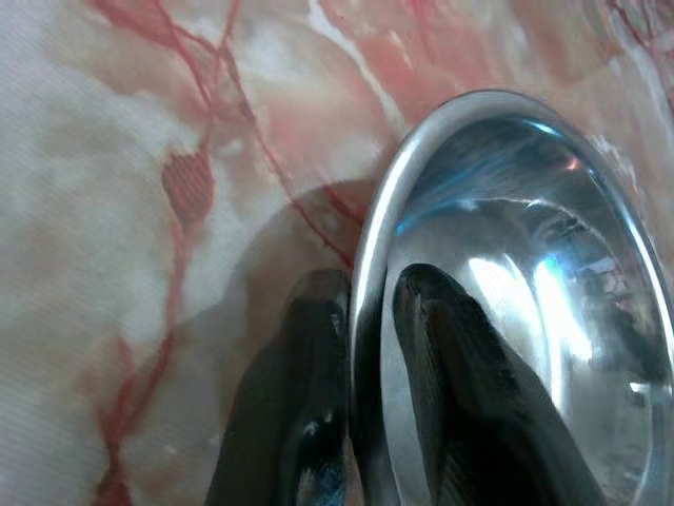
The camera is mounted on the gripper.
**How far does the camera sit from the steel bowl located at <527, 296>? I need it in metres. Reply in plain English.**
The camera is separated from the steel bowl located at <527, 296> by 0.175 metres.

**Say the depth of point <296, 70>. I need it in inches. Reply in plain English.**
Point <296, 70> lies at roughly 5.9 inches from the camera.

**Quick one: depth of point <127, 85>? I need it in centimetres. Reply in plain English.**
The distance from the camera to point <127, 85> is 11.3 centimetres.

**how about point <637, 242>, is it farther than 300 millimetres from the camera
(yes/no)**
no

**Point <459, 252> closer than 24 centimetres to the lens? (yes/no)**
yes

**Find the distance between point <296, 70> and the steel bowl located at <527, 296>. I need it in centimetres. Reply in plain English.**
The 3D distance between point <296, 70> and the steel bowl located at <527, 296> comes to 12.6 centimetres.

